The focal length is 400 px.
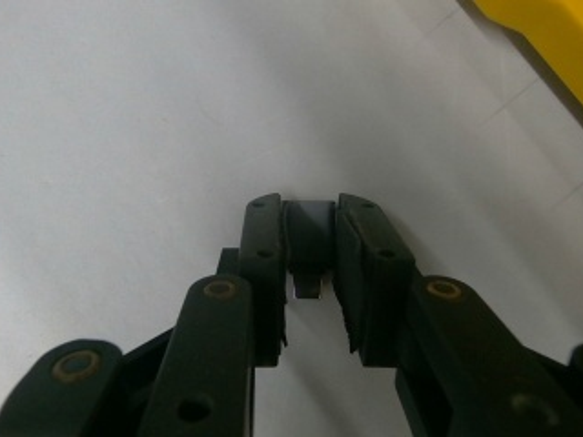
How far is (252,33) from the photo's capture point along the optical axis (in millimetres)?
114

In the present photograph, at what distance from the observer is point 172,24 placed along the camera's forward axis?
0.373ft

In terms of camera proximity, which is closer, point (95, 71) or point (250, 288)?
point (250, 288)

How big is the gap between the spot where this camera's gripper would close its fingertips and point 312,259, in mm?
21

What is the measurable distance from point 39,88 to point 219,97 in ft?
0.17

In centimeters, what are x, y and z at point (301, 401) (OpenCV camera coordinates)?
(0.3, 5.1, 11.1)

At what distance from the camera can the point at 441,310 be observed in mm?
66

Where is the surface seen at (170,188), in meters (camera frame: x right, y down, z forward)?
(-0.035, -0.009, 0.112)

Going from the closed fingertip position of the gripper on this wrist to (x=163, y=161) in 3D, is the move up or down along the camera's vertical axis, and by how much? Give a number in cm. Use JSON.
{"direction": "up", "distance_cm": 2.3}

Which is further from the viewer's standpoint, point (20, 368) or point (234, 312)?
point (20, 368)

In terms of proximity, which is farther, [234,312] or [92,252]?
[92,252]

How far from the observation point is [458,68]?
0.12 m

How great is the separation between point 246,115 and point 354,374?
0.08m

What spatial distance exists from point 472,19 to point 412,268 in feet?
0.28

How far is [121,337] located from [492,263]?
10.7cm

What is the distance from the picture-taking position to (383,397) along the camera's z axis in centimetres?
11.2

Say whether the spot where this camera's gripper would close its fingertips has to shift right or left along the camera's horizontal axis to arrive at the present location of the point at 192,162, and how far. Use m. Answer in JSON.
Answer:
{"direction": "left", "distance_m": 0.033}

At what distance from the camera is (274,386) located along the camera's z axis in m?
0.11

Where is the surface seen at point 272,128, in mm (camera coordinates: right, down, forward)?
(-6, -26, 113)

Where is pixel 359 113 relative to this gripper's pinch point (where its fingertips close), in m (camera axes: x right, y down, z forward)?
(0.015, -0.036, 0.001)

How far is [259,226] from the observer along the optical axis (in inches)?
3.35

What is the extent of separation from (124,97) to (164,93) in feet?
0.04

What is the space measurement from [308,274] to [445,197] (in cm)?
4.9

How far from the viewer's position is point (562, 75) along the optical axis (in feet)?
0.34

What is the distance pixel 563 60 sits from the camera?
0.326 ft
